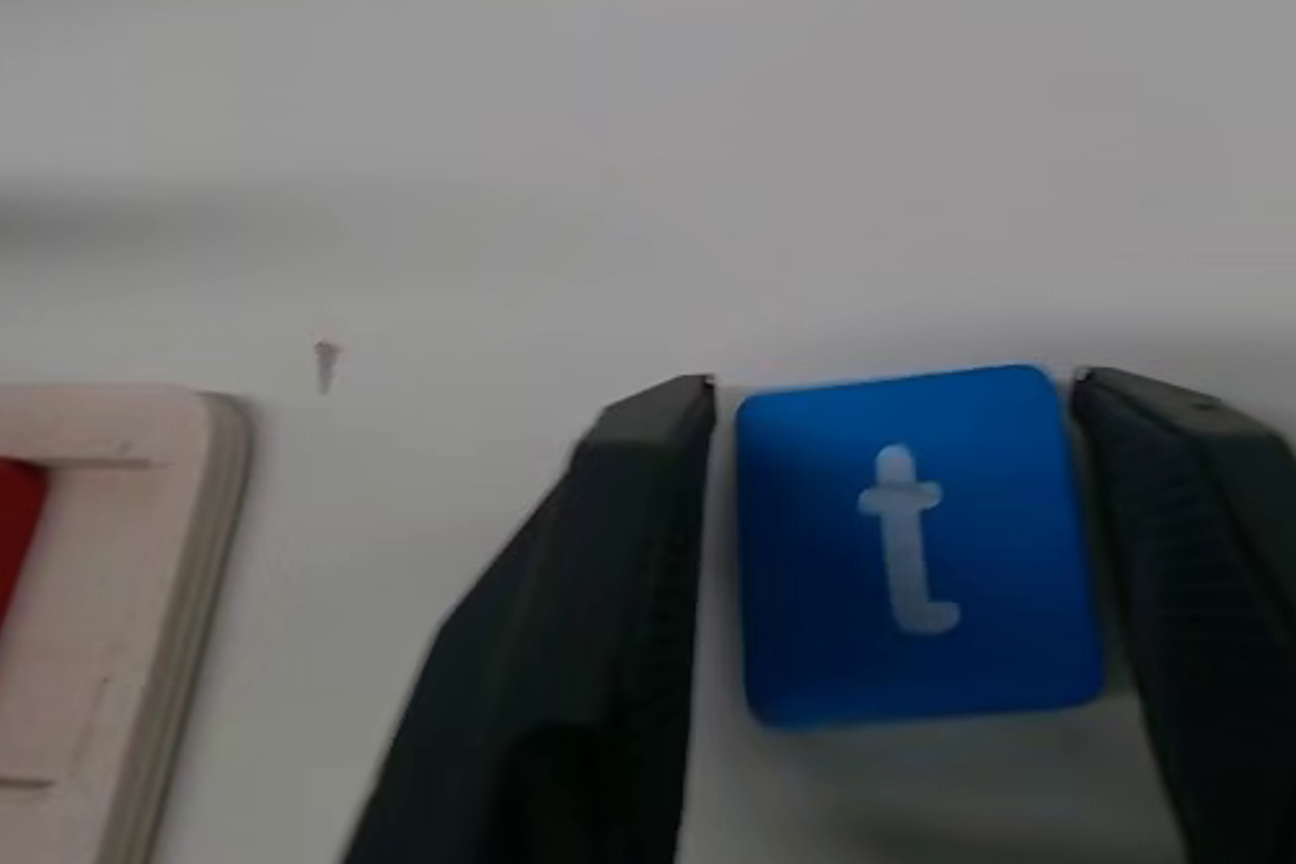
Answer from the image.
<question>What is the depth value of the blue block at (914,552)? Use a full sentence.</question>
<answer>The blue block at (914,552) lies at roughly 0.099 m from the camera.</answer>
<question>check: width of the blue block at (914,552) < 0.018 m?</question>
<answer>No.</answer>
